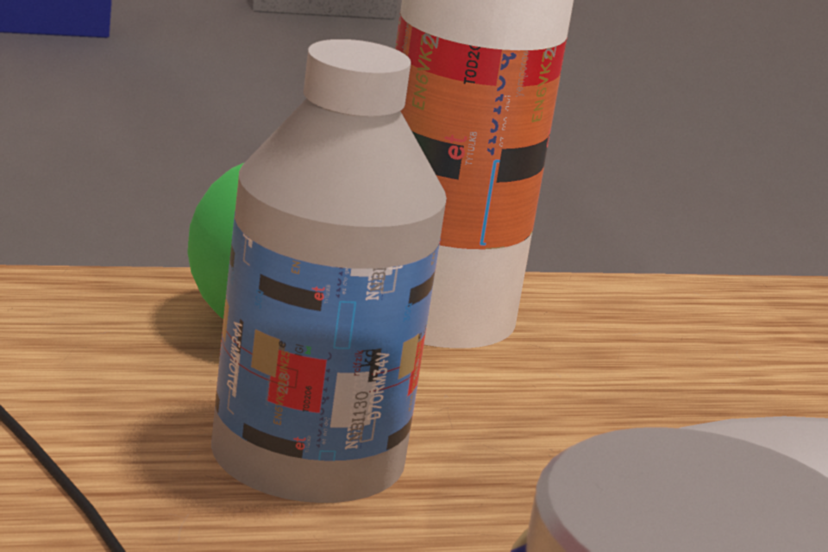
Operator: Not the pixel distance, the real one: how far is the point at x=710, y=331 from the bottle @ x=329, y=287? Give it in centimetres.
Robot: roughly 23.3 cm
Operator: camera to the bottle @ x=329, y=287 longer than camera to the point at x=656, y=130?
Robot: no
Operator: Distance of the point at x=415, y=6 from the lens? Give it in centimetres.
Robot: roughly 61.4 cm
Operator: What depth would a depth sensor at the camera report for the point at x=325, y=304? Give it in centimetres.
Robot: roughly 51.5 cm
